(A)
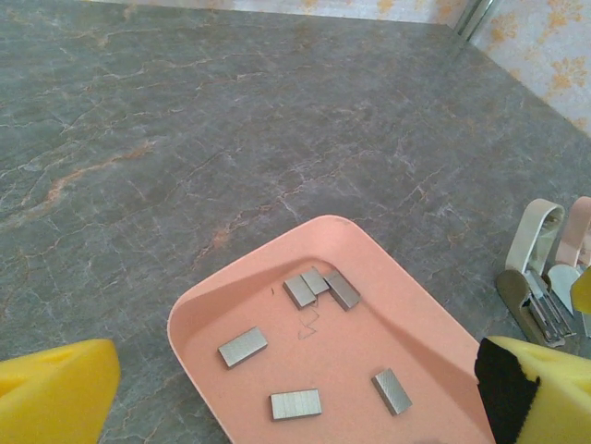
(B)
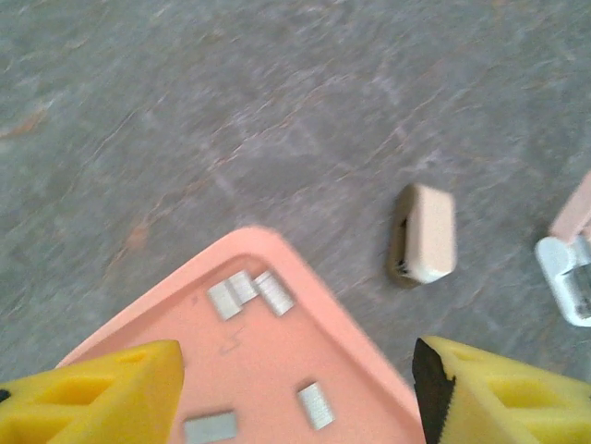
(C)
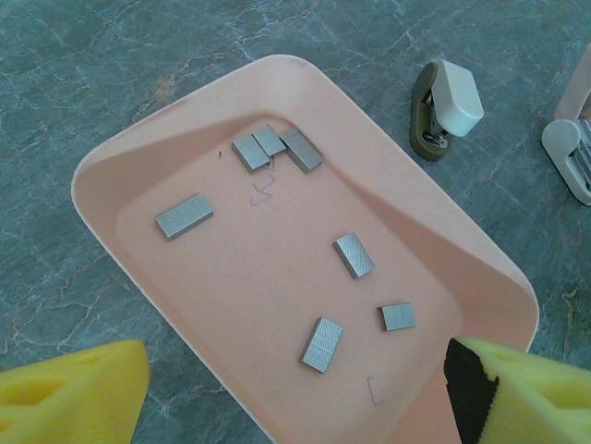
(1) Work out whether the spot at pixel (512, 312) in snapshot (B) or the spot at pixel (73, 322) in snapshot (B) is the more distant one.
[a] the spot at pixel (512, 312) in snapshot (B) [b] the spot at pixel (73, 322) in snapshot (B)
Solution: a
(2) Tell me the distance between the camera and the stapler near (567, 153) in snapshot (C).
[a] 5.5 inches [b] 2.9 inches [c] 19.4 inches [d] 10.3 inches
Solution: d
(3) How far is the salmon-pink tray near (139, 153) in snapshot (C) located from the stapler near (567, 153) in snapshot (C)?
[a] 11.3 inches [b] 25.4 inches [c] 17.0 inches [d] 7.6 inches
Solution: a
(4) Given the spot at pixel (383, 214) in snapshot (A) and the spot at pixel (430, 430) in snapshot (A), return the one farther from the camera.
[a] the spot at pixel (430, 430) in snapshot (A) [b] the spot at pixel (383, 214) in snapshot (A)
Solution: b
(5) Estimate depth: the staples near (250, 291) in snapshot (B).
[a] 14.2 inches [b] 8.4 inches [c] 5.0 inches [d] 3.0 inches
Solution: b
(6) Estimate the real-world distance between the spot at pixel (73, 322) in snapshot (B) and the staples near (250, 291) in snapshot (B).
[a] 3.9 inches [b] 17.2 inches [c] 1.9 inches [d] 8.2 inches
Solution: a
